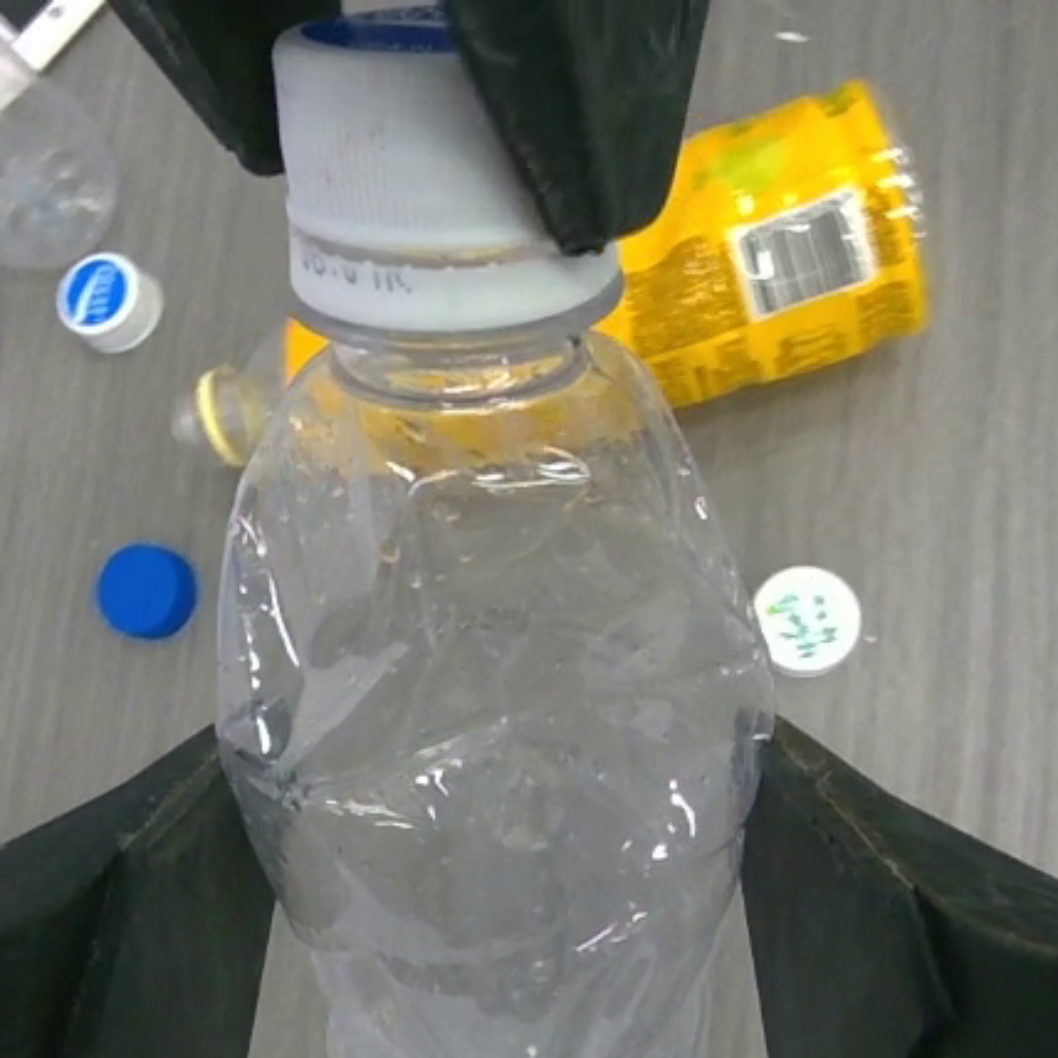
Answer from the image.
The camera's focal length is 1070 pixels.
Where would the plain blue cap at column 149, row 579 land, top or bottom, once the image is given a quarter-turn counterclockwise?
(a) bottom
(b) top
(a) bottom
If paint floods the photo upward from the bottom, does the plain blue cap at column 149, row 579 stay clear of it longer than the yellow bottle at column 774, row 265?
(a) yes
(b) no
(b) no
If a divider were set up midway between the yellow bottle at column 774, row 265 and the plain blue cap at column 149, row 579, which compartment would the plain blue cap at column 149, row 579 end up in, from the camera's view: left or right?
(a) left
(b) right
(a) left
